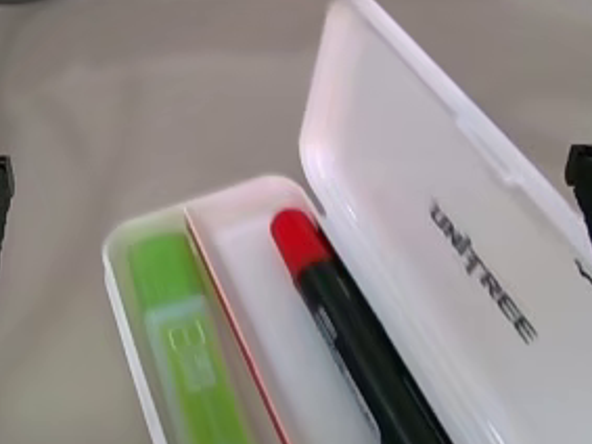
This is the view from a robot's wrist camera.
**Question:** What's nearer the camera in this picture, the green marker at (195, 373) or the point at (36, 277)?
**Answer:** Out of the green marker at (195, 373) and the point at (36, 277), closest to the camera is the green marker at (195, 373).

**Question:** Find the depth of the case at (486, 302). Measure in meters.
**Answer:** The range from the camera to the case at (486, 302) is 0.253 m.

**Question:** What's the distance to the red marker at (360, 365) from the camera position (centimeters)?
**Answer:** The red marker at (360, 365) has a depth from the camera of 28.5 cm.

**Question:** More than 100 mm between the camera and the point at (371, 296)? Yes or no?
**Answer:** Yes

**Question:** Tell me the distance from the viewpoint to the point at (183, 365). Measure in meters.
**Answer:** The point at (183, 365) is at a depth of 0.290 m.

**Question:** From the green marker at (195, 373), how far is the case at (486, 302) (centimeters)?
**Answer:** The real-world distance between the green marker at (195, 373) and the case at (486, 302) is approximately 10.1 cm.

